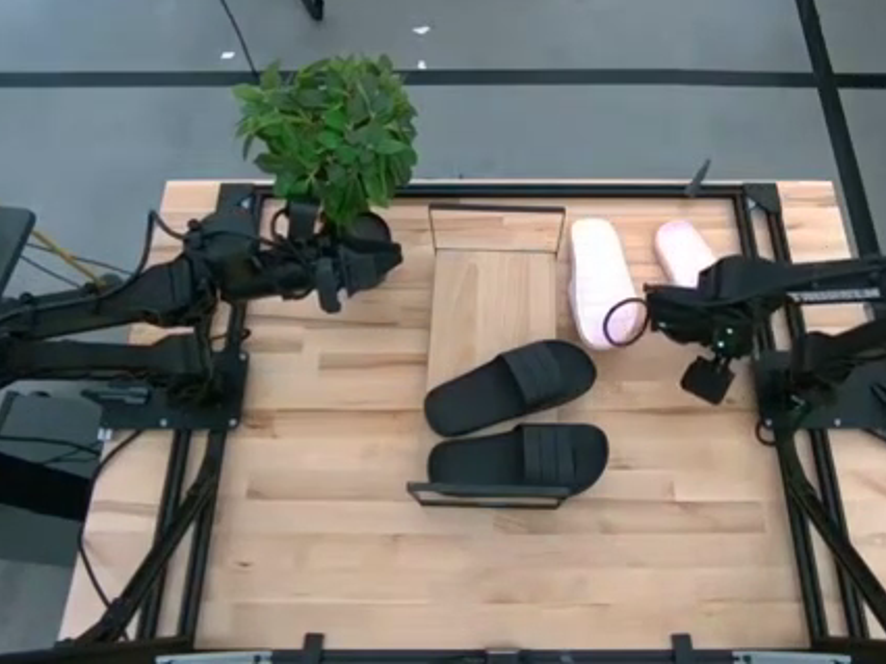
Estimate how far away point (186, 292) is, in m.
0.743
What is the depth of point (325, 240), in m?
0.842
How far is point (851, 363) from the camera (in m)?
0.863
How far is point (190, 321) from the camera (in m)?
0.759
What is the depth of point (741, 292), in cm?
77.0
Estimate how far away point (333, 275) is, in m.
0.708
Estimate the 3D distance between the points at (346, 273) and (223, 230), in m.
0.137
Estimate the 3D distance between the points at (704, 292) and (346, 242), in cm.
45.4
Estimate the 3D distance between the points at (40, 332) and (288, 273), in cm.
26.3
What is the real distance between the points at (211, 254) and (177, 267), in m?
0.099
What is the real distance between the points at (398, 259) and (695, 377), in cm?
45.0
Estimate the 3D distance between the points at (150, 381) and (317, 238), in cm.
32.3
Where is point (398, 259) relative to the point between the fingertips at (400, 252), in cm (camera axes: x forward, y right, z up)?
-2.2, 0.1, -0.9
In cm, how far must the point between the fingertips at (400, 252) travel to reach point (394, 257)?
2.6
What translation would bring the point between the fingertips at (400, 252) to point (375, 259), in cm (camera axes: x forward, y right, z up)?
-3.5, -2.4, -0.9
